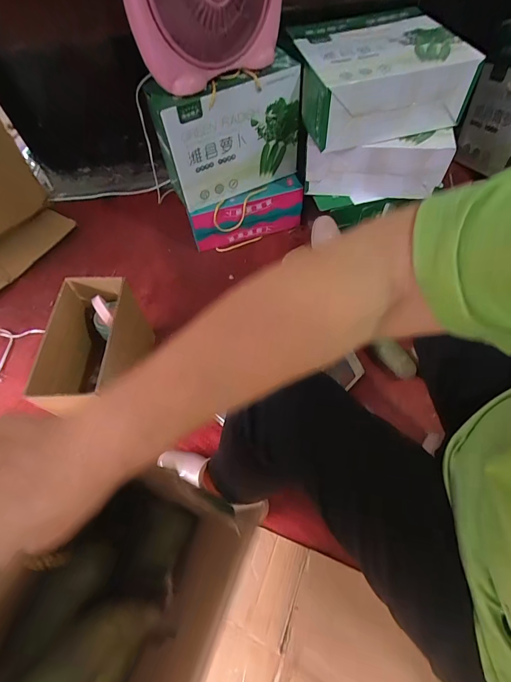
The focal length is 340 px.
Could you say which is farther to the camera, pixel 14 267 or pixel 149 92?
pixel 14 267

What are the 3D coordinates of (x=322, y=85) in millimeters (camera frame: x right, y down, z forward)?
(146, -557, 736)

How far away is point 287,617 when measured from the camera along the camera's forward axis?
59.7 cm

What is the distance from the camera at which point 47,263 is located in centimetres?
107.5

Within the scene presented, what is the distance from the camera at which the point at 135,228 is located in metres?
1.081

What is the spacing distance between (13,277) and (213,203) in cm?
66.3

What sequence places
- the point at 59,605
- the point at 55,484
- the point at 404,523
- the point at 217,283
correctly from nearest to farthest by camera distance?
1. the point at 55,484
2. the point at 59,605
3. the point at 404,523
4. the point at 217,283

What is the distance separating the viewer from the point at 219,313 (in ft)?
0.615

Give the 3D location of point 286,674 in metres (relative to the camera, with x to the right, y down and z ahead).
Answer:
(0.052, 0.554, 0.562)

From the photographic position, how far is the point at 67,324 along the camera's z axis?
0.699m

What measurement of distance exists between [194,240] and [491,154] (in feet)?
3.119

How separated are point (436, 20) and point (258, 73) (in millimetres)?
458

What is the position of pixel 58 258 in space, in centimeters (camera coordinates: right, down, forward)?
(-63.1, -26.4, 107.9)

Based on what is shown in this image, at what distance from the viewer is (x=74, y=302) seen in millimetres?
743

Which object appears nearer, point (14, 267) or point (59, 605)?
point (59, 605)

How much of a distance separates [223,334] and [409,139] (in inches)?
35.14

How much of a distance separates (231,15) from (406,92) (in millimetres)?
407

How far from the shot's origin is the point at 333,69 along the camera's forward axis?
28.97 inches

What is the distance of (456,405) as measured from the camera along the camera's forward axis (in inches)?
20.21

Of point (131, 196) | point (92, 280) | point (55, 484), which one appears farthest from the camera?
point (131, 196)

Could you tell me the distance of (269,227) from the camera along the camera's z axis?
1.043 metres

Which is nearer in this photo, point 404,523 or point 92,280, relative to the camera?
point 404,523

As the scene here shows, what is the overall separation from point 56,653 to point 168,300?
31.45 inches
